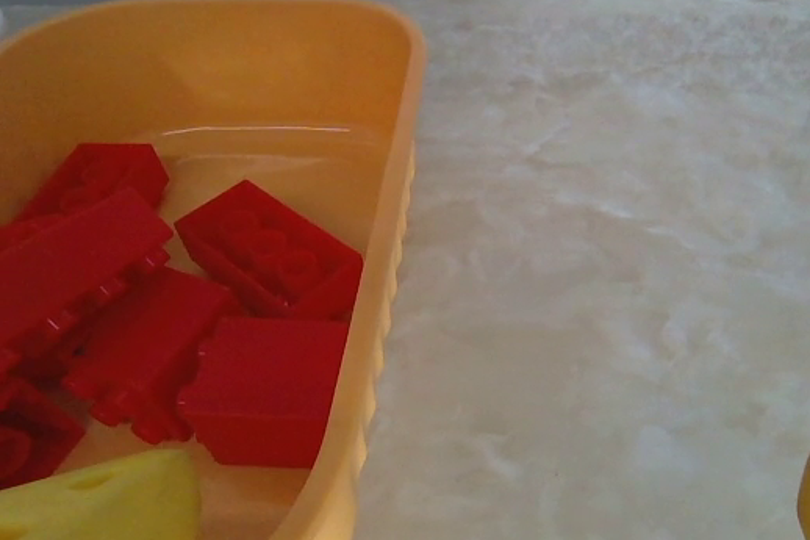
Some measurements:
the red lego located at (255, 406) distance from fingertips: 0.09 m.
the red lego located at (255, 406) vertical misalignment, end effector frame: Down: 0.04 m.
